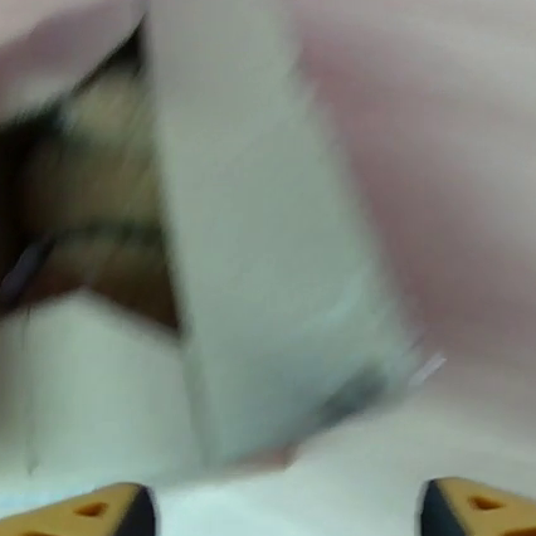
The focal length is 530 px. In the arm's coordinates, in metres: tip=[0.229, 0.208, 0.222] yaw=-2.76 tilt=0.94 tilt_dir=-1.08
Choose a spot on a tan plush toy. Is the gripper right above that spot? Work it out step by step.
Tan plush toy: at (89, 173)
Where the gripper would land: (341, 493)
Gap right in the picture ≈ -0.118 m
Gap up in the picture ≈ 0.156 m
Picture right, in the arm's axes = (cos(yaw), sin(yaw)) = (cos(-2.76), sin(-2.76)) = (-0.928, -0.372)
Picture up, in the arm's axes = (-sin(yaw), cos(yaw)) = (0.372, -0.928)
Move = gap right * picture right + gap up * picture up = -0.118 * (-0.928, -0.372) + 0.156 * (0.372, -0.928) = (0.168, -0.101) m
New position = tip + move = (0.229, 0.208) + (0.168, -0.101) = (0.397, 0.107) m
Distance to move = sqrt(0.168^2 + (-0.101)^2) = 0.196 m
Lined up (within 0.02 m)? 0.196 >= 0.02, so no
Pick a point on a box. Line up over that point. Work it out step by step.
Box: at (62, 390)
Where the gripper would land: (341, 493)
Gap right in the picture ≈ -0.086 m
Gap up in the picture ≈ 0.033 m
Picture right, in the arm's axes = (cos(yaw), sin(yaw)) = (cos(-2.76), sin(-2.76)) = (-0.928, -0.372)
Picture up, in the arm's axes = (-sin(yaw), cos(yaw)) = (0.372, -0.928)
Move = gap right * picture right + gap up * picture up = -0.086 * (-0.928, -0.372) + 0.033 * (0.372, -0.928) = (0.092, 0.001) m
New position = tip + move = (0.229, 0.208) + (0.092, 0.001) = (0.321, 0.209) m
Distance to move = sqrt(0.092^2 + 0.001^2) = 0.092 m
Already lined up (within 0.02 m)? 0.092 >= 0.02, so no
